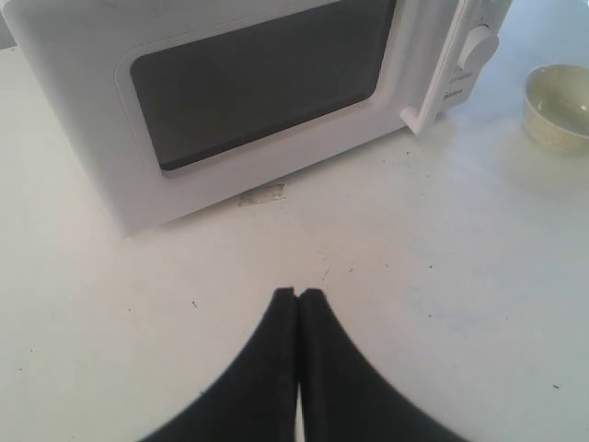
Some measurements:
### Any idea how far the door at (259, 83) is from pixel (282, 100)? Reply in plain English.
My estimate is 35 millimeters.

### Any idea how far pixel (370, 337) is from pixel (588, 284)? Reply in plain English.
My estimate is 219 millimeters.

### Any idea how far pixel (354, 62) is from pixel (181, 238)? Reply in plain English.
My estimate is 233 millimeters.

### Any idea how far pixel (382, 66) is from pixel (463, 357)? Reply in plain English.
My estimate is 266 millimeters.

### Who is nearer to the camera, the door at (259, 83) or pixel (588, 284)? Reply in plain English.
Looks like the door at (259, 83).

